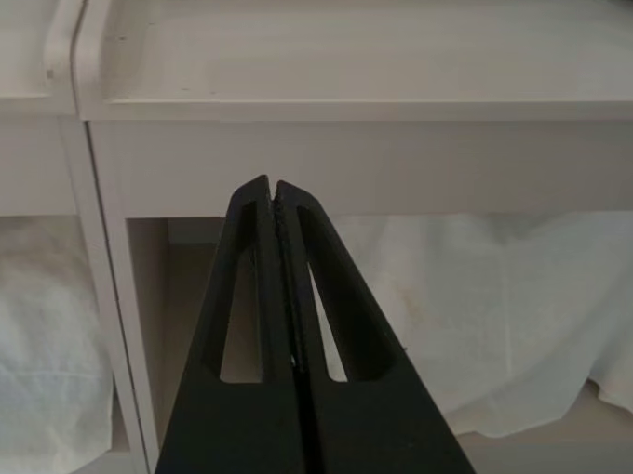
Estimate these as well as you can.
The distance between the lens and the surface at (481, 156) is 41.9 cm.
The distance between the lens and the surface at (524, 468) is 82.5 cm.
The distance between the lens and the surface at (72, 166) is 37.7 cm.
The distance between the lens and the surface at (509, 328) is 71.0 cm.
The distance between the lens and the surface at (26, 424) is 65.3 cm.
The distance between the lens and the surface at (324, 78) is 37.8 cm.
